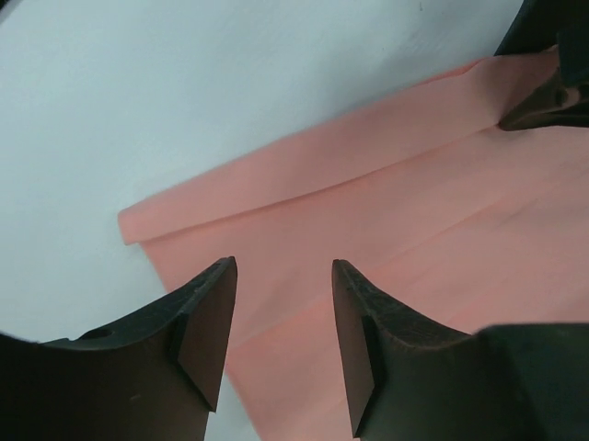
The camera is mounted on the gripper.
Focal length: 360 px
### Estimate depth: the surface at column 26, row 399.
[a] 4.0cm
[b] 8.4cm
[a]

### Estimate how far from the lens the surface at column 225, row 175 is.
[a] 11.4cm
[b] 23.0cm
[b]

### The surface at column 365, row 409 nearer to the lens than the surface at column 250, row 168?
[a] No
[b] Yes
[b]

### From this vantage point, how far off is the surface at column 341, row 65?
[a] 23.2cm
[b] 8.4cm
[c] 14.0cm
[a]

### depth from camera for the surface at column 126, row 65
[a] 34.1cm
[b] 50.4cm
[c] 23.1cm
[c]

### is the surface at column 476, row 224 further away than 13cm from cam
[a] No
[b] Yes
[b]

